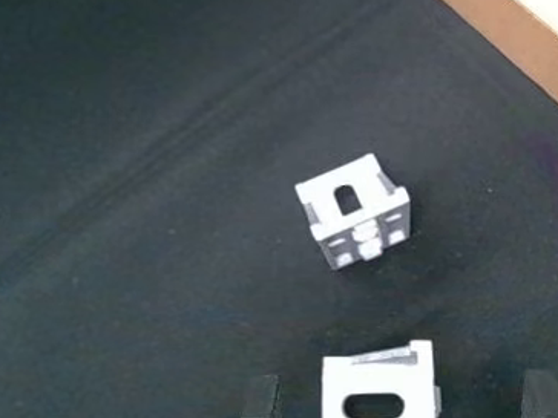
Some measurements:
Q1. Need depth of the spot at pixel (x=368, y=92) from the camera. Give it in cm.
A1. 26.7cm

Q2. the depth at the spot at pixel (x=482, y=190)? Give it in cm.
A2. 24.1cm

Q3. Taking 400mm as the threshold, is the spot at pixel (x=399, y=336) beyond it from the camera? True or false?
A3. false

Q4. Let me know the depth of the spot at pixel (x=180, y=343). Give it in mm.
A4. 244mm

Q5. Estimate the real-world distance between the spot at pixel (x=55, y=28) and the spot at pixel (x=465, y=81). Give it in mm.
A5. 206mm

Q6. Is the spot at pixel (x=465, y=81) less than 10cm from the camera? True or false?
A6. false

